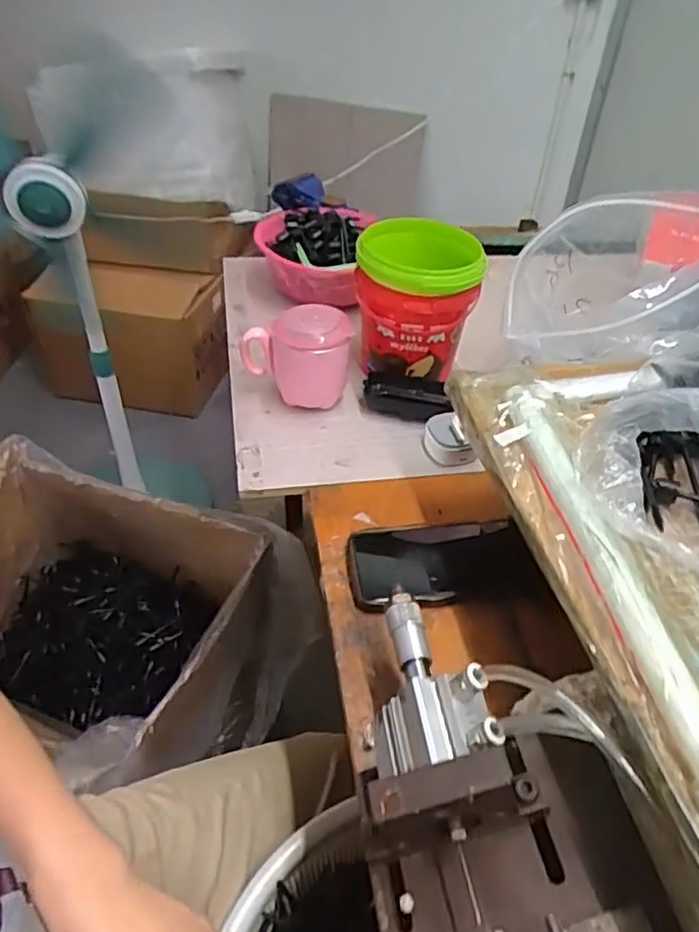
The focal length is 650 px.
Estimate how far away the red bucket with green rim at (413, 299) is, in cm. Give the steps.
Endpoints: (419, 217), (419, 379)
True span: about 17.7 cm
Span in the image = 379 - 217 = 162 px
Depth = focal length * true span / span in the image = 650 * 17.7 / 162 = 71.0 cm
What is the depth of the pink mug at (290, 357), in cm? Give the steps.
Endpoints: (240, 355), (350, 355)
True span: about 11.7 cm
Span in the image = 350 - 240 = 110 px
Depth = focal length * true span / span in the image = 650 * 11.7 / 110 = 69.1 cm
